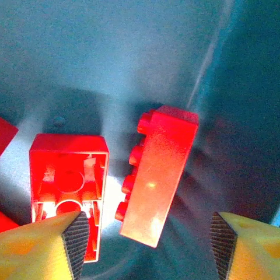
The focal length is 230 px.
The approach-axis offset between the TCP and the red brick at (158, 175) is 1.5 cm.
